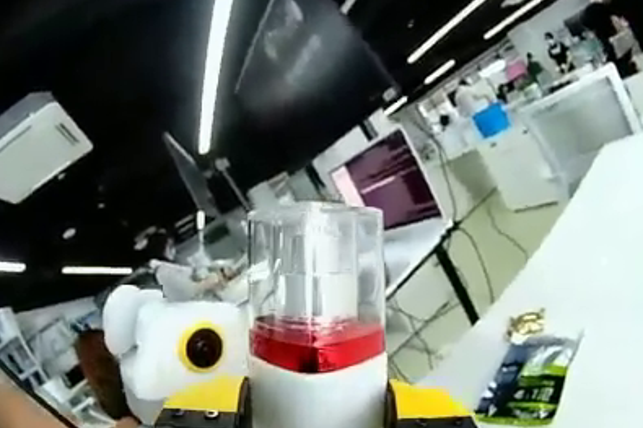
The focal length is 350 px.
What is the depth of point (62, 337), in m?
3.97
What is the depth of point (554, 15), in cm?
378.3
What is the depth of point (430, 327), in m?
2.04
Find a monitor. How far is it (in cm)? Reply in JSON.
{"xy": [384, 178], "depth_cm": 81.7}
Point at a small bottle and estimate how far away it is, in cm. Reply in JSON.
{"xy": [316, 254], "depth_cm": 8.7}
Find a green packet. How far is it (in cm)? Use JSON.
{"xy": [523, 394], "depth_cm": 32.3}
